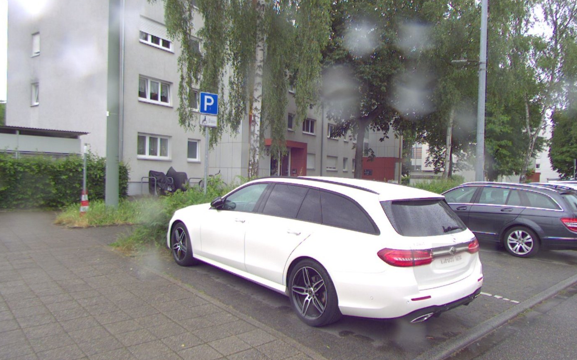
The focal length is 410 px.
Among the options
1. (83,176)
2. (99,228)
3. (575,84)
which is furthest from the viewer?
(575,84)

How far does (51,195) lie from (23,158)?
52.4 inches

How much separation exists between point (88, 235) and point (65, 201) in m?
5.12

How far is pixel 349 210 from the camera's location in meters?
4.09

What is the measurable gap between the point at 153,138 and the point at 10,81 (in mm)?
10544

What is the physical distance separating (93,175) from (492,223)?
1127 cm

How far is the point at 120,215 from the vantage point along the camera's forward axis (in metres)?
9.91

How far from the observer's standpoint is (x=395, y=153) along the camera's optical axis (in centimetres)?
4106

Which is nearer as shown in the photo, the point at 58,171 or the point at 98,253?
the point at 98,253

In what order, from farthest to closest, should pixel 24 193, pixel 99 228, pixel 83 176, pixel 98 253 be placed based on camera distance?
pixel 83 176 → pixel 24 193 → pixel 99 228 → pixel 98 253

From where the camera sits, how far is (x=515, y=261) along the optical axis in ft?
25.0

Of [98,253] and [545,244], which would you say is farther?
[545,244]

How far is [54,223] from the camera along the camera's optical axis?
9.45 m

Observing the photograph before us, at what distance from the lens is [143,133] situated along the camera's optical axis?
64.4 ft

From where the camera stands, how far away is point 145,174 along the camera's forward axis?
64.2ft

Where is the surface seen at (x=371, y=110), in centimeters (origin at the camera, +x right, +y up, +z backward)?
(491, 399, -2453)

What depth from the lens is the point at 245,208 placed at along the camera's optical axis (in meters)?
5.35

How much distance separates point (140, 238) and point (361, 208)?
15.4 feet

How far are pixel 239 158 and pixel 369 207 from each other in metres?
18.2

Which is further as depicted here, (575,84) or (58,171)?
(575,84)

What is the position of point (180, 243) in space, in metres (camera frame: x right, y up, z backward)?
(-1.72, -0.97, -6.51)

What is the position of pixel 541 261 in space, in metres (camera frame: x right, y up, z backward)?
(4.78, -1.47, -7.79)

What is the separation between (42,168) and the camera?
39.6 feet
